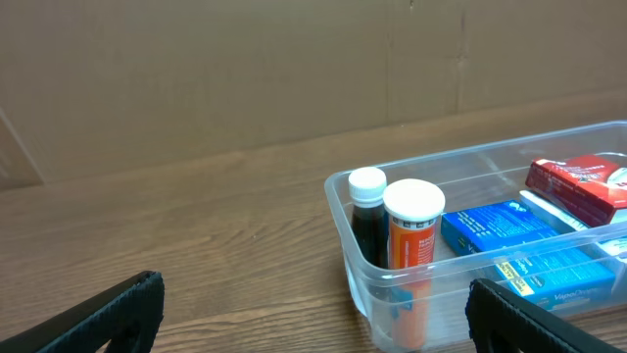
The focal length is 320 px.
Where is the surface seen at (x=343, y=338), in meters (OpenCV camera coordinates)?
(0.023, 0.132, 0.259)

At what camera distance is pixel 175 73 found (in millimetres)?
533

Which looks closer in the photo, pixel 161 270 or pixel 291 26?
pixel 161 270

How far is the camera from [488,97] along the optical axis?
2.110 feet

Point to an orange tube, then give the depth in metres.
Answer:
(413, 240), 0.180 metres

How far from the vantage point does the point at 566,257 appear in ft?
0.83

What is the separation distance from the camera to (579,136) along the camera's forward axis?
0.31 metres

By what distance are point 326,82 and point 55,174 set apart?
1.738 feet

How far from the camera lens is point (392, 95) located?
2.005 ft

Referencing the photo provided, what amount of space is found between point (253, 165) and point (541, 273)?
430mm

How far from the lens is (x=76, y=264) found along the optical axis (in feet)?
1.25

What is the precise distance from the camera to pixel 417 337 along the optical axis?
232 mm

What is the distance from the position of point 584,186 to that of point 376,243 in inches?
7.22

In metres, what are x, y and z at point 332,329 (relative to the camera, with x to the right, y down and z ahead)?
(0.015, 0.129, 0.268)

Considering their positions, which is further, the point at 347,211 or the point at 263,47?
the point at 263,47

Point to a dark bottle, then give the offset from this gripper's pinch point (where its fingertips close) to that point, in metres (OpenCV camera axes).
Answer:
(367,212), offset (0.043, -0.006, 0.155)

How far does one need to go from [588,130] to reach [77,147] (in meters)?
0.74

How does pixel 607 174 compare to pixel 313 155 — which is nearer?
pixel 607 174

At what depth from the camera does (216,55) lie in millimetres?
530
